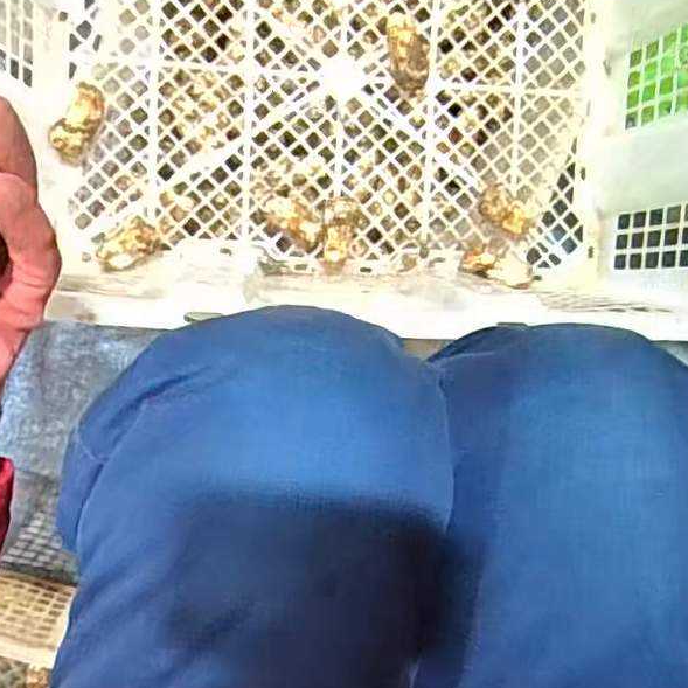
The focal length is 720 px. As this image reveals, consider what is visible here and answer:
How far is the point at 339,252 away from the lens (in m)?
0.523

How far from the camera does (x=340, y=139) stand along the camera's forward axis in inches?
21.02

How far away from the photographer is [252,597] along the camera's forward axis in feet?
0.783

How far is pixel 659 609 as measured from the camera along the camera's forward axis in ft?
0.909

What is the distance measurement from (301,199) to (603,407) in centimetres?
31.2

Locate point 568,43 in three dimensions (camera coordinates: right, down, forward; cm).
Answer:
(16.9, -22.6, 54.4)

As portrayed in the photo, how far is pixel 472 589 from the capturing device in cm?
30.0

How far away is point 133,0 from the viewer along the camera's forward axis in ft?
1.667

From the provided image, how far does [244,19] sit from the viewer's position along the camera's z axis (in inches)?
20.52

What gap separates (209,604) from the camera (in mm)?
240

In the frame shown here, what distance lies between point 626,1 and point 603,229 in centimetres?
16.9

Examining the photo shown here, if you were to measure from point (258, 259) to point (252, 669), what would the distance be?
34.2 cm

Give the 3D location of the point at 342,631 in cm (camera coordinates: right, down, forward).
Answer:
(0.0, 9.8, 24.8)

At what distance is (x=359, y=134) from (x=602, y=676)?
39.3 centimetres

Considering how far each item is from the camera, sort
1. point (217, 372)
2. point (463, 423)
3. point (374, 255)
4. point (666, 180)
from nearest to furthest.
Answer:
point (217, 372) < point (463, 423) < point (666, 180) < point (374, 255)

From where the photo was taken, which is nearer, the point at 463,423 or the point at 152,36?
the point at 463,423

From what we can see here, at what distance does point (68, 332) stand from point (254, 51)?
239 mm

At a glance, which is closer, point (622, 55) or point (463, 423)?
point (463, 423)

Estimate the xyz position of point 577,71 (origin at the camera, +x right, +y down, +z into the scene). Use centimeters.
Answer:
(17.7, -20.7, 54.9)

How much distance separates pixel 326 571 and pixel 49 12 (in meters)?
0.446

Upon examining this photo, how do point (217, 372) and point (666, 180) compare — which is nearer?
point (217, 372)

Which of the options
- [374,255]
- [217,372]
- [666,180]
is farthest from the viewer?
[374,255]

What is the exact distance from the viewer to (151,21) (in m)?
0.511
